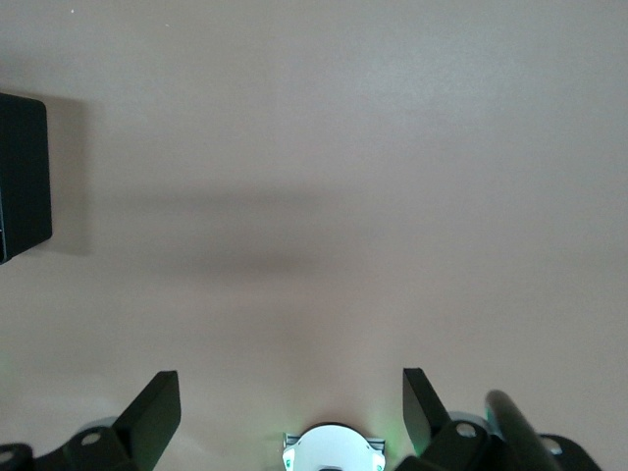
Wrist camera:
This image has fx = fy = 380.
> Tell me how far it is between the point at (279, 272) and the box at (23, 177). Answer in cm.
40.0
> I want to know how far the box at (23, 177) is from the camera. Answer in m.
0.545
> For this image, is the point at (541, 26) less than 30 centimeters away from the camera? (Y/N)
N
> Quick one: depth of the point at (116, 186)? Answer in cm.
61.0
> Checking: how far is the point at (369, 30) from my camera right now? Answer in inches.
20.4
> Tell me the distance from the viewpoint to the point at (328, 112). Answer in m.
0.551
